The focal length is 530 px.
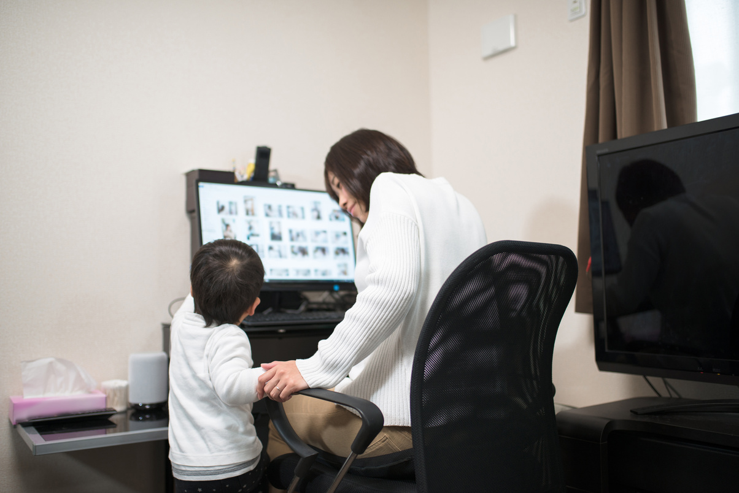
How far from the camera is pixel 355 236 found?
7.53 feet

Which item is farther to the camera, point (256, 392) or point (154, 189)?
point (154, 189)

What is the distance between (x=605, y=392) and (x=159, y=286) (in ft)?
5.42

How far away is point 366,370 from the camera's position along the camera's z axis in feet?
3.70

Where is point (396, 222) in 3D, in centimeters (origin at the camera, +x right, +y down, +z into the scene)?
(5, -5, 108)

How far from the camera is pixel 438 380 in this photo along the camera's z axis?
2.87ft

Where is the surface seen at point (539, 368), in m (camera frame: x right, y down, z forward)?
(0.34, 0.24, 1.04)

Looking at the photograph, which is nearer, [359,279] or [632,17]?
[359,279]

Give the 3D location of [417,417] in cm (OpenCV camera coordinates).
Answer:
(8, 28, 86)

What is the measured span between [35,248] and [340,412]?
1213 mm

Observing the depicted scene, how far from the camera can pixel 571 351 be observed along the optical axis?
2031mm

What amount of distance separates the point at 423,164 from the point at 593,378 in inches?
50.7

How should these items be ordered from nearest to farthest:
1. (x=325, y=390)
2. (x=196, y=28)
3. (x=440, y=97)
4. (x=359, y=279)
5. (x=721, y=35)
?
(x=325, y=390)
(x=359, y=279)
(x=721, y=35)
(x=196, y=28)
(x=440, y=97)

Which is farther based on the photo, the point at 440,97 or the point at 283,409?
the point at 440,97

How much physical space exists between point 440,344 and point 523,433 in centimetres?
27

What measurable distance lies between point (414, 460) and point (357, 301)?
0.32 meters

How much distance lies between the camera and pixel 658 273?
1.35 meters

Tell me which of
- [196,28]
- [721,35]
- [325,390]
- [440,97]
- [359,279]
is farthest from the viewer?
[440,97]

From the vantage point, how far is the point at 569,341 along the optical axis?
204 cm

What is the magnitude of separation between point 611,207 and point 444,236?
581 mm

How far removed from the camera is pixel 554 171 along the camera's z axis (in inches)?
83.0

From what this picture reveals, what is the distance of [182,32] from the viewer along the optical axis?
6.61ft

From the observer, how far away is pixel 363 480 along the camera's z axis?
1024 mm
